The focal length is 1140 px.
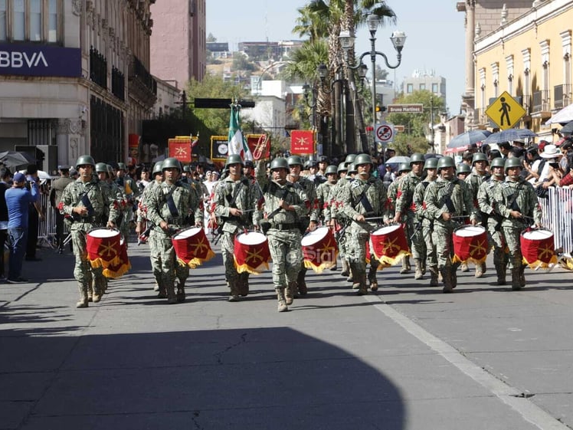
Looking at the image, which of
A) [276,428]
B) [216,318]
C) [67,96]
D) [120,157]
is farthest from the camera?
[120,157]

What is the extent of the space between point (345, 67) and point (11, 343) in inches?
1404

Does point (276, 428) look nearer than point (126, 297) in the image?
Yes

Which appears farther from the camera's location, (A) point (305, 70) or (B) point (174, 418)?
(A) point (305, 70)

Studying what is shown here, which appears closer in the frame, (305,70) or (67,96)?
(67,96)

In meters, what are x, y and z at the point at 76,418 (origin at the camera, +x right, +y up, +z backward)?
(-1.40, -1.37, -7.67)

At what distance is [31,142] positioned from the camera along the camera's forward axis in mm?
40289

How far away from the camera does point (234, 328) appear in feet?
39.6

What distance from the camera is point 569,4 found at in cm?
4481

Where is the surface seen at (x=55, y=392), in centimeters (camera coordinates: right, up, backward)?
(-175, -134, -868)

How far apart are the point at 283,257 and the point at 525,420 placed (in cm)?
703

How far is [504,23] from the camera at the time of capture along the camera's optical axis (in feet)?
190

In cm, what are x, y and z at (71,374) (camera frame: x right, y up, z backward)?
(-177, -132, -944)

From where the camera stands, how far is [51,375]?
944cm

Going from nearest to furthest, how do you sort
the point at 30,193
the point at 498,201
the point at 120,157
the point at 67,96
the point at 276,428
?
1. the point at 276,428
2. the point at 498,201
3. the point at 30,193
4. the point at 67,96
5. the point at 120,157

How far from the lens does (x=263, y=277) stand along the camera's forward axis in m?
18.4

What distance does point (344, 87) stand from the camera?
46.4m

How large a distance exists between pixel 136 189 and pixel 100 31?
66.1 ft

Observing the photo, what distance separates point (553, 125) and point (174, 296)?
33721mm

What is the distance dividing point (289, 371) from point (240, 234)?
208 inches

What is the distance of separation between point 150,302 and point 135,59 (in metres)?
48.1

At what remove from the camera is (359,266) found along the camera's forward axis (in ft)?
49.6

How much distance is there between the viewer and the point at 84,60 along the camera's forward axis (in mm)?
40668
